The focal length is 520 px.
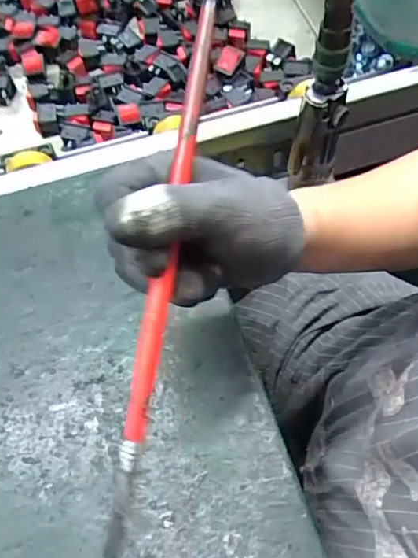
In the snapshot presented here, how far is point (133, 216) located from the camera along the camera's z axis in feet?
0.720

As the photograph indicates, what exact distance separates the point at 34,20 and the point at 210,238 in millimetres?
563

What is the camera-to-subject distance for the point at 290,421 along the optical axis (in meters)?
0.516

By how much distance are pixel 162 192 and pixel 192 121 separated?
44mm

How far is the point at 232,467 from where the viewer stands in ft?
1.103

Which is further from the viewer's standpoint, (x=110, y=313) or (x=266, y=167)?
(x=266, y=167)

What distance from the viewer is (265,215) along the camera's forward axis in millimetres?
265

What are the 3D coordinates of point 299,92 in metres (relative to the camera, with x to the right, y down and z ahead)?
(0.092, -0.189, 0.530)

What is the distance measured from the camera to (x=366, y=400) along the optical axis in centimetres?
37.3

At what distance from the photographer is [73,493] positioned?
334mm

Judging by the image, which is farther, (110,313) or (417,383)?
(110,313)

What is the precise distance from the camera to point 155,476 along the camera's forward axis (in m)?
0.335

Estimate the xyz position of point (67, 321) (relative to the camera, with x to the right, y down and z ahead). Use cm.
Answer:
(-10.7, 3.2, 39.4)

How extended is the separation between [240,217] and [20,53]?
0.518 meters

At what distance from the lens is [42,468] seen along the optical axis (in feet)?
1.124

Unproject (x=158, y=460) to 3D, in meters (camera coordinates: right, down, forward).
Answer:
(-0.034, 0.120, 0.340)

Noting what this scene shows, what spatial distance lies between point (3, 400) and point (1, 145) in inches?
13.44

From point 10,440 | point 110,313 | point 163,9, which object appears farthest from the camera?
point 163,9

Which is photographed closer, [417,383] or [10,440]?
[417,383]

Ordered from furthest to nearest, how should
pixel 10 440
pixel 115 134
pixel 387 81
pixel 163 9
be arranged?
1. pixel 163 9
2. pixel 115 134
3. pixel 387 81
4. pixel 10 440

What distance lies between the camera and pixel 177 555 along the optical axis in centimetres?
31.2

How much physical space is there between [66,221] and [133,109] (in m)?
0.193

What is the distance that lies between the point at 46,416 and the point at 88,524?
0.078 m
